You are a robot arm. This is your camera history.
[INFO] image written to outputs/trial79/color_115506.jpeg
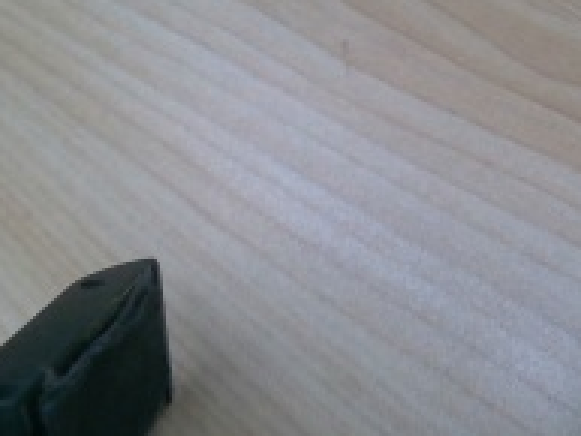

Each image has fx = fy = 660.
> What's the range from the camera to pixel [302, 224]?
11.8 centimetres.
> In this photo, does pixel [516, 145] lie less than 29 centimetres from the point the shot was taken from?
Yep.
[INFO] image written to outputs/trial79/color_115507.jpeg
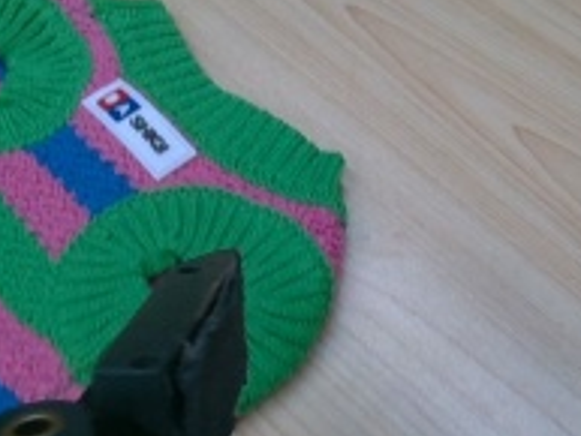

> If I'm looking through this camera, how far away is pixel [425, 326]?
16.9 centimetres.
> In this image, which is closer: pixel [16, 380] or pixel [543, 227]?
Pixel [16, 380].
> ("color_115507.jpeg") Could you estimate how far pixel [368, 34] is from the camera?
22.9 centimetres.
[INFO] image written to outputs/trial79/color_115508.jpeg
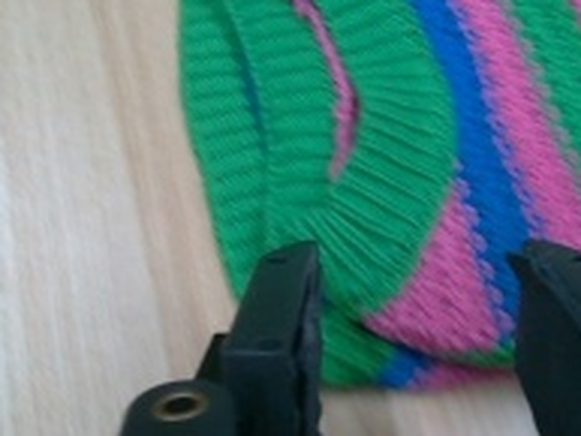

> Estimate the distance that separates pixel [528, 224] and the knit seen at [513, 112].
3.2 centimetres.
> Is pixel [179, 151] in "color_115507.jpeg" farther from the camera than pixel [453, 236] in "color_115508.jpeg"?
Yep.
